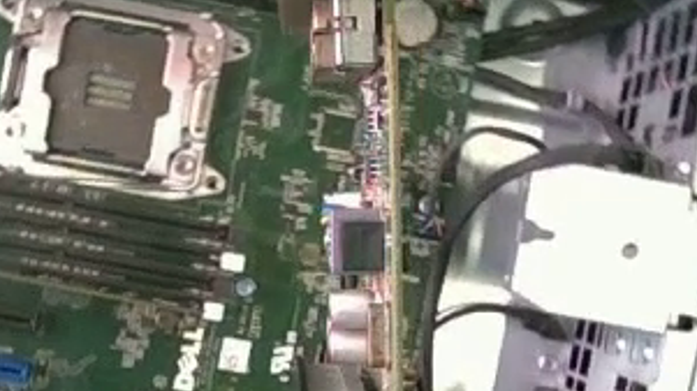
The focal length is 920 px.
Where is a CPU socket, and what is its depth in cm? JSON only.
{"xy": [109, 77], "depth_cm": 36.4}
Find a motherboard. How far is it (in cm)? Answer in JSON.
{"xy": [42, 204], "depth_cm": 36.3}
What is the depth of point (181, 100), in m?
0.363
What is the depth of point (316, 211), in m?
0.371
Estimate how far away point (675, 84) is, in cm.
32.7
